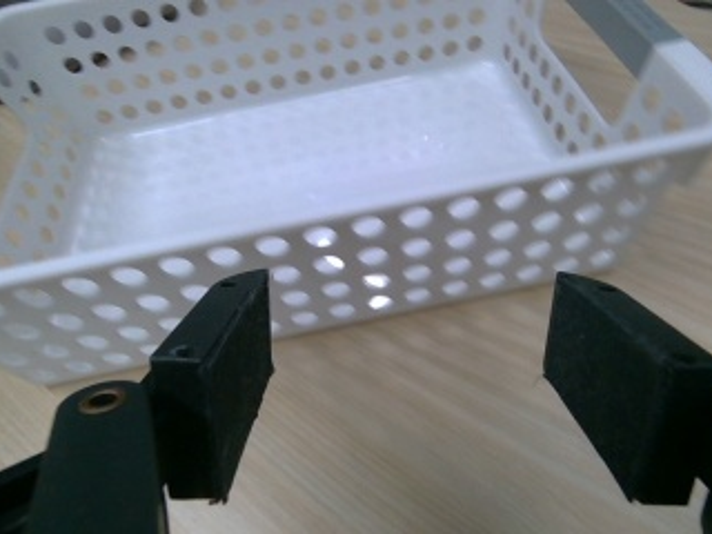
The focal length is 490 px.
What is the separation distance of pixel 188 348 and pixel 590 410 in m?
0.069

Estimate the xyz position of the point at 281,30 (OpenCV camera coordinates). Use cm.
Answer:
(-3.9, -12.4, 25.2)

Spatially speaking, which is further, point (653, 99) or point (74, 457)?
point (653, 99)

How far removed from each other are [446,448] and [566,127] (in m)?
0.157

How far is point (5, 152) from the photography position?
0.944 feet

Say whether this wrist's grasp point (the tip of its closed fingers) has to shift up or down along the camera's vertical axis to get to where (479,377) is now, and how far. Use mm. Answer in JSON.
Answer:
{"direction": "down", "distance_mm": 33}

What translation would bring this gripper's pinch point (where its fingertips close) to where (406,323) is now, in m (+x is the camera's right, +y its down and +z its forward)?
(0.009, 0.016, 0.078)

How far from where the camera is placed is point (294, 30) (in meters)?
0.253

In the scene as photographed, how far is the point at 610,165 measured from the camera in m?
0.133

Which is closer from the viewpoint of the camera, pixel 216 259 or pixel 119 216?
pixel 216 259

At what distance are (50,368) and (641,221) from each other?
219 mm

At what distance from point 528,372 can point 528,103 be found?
0.152m

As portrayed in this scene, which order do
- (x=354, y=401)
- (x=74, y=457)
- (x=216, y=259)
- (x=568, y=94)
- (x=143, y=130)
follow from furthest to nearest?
(x=143, y=130) > (x=568, y=94) > (x=354, y=401) > (x=216, y=259) > (x=74, y=457)

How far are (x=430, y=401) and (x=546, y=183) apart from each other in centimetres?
8.4

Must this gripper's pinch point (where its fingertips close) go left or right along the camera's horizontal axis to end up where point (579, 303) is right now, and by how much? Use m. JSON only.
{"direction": "right", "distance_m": 0.031}

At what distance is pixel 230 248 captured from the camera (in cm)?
13.9

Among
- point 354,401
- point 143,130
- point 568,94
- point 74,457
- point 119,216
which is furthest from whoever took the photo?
point 143,130

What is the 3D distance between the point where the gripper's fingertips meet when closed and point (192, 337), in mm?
52

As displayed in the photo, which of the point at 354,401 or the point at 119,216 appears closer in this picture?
the point at 354,401

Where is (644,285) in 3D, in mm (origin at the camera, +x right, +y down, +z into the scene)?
(113, 7, 187)

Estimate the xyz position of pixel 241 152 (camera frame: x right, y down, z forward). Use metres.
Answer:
(-0.062, -0.062, 0.261)

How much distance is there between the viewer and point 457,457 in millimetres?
159

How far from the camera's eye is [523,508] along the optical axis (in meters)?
0.148

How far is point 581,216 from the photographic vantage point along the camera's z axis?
157mm

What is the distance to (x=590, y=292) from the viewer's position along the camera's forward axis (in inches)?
3.44

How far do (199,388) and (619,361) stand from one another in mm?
64

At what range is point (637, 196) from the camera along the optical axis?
15.2 cm
